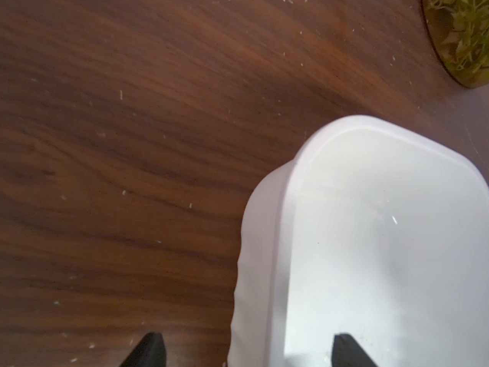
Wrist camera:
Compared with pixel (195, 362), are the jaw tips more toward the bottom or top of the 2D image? top
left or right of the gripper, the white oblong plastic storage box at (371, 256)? right
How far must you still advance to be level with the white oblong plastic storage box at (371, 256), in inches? 3.6
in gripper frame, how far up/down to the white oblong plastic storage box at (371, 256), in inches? down by 1.6
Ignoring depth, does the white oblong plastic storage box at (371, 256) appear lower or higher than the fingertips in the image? higher
